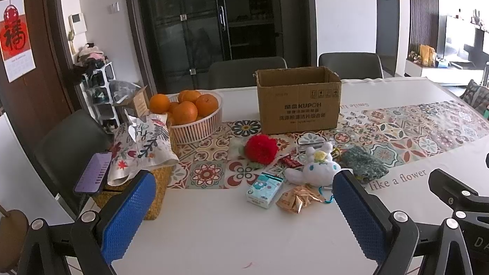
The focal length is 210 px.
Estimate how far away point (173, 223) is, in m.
0.38
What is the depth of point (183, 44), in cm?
179.3
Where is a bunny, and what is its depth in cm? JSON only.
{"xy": [319, 172], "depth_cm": 40.8}
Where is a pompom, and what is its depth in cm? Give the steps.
Pixel: (261, 148)
Opposite edges: (247, 141), (275, 156)
Span in pixels = √((275 − 247)² + (156 − 141)²) = 32 px
Physical span ≈ 7.5 cm
Distance from the camera = focal length × physical span ÷ span in pixels = 210 × 7.5 ÷ 32 = 49.2 cm
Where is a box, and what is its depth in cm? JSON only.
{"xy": [299, 99], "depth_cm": 56.0}
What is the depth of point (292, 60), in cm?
197.1
